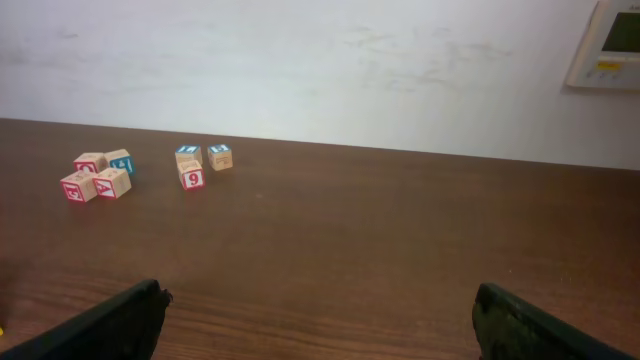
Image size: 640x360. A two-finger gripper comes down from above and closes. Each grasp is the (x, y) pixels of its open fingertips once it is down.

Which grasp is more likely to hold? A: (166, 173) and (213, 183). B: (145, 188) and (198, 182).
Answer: A

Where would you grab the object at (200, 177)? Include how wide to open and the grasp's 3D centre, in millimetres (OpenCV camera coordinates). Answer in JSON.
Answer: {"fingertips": [[172, 180], [207, 173]], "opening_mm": 50, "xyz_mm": [-187, -3, 478]}

